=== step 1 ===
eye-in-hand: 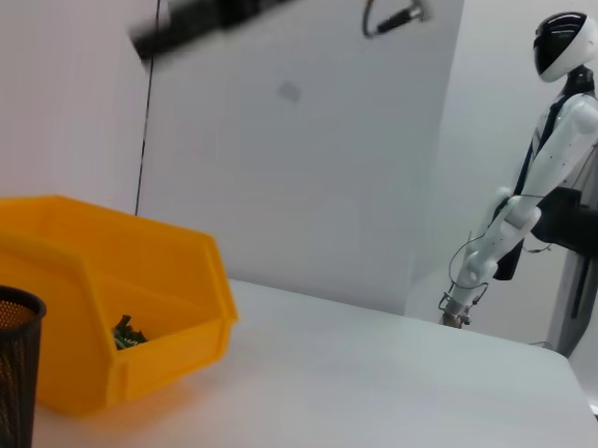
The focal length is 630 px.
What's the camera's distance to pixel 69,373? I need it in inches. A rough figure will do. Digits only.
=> 16
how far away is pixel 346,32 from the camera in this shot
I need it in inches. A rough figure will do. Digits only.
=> 32
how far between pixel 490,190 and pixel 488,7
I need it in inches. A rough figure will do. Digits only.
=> 25
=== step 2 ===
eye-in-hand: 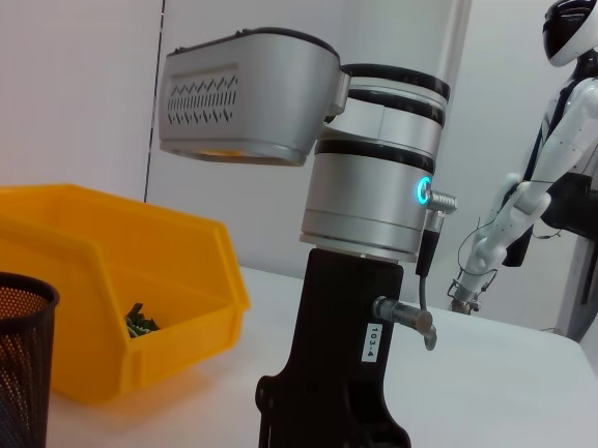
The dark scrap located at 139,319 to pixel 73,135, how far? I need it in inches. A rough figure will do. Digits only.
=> 11
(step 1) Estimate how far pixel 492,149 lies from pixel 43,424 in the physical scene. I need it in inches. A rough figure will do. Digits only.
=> 79
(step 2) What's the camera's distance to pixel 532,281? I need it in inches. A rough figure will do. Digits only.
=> 90
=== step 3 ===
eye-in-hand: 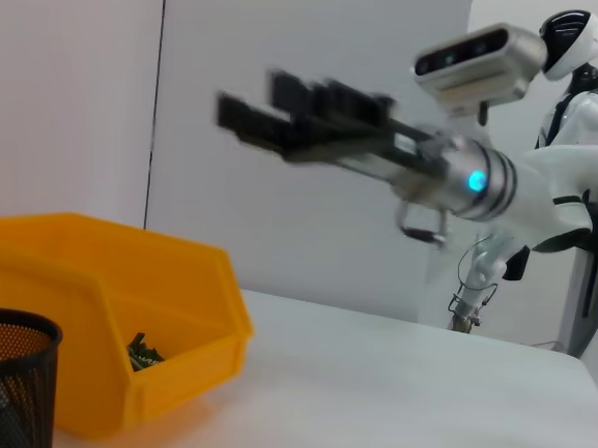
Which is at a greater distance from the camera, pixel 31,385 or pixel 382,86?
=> pixel 382,86
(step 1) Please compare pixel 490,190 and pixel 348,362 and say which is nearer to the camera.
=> pixel 348,362
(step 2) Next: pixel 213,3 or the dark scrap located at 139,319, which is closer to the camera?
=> dark scrap located at 139,319
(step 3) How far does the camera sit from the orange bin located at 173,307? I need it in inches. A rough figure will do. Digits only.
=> 21
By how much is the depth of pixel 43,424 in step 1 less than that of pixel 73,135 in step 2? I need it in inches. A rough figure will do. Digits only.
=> 12
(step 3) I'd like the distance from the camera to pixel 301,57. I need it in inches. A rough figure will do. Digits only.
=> 33
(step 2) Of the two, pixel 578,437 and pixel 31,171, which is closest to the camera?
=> pixel 578,437
